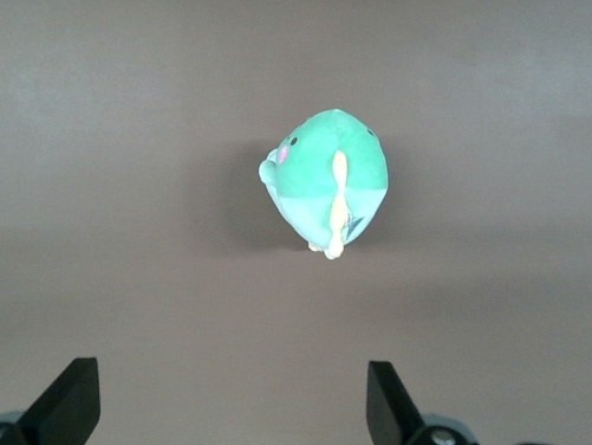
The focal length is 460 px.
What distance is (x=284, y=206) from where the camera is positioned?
432 mm

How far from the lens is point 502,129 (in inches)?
22.44

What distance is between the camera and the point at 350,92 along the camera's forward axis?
55.3 centimetres

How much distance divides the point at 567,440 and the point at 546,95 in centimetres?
45.6

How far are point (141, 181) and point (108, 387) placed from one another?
27.8 cm

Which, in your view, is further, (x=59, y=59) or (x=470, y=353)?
(x=470, y=353)

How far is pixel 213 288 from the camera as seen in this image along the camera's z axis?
22.93 inches

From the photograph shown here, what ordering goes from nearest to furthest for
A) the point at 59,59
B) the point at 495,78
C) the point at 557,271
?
the point at 59,59
the point at 495,78
the point at 557,271

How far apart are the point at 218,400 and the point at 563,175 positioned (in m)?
0.53

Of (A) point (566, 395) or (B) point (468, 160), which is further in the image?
(A) point (566, 395)

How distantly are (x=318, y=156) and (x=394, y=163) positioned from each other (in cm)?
20.4

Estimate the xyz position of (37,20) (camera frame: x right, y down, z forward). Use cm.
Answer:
(-31.0, -24.1, 51.7)

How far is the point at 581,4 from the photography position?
1.808 feet

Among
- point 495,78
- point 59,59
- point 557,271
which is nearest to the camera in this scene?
point 59,59

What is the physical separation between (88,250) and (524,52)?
589 mm

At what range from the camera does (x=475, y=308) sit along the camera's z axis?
60.5 centimetres

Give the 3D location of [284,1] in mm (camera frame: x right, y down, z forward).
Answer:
(-14, -261, 531)

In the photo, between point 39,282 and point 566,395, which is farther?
point 566,395

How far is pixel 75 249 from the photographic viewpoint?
56.4 cm

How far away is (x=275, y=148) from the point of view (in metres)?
0.56

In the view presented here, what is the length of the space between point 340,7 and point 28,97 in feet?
1.29

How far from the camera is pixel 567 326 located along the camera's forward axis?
2.019 ft

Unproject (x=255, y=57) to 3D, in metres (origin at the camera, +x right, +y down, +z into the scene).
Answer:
(-0.048, -0.198, 0.539)
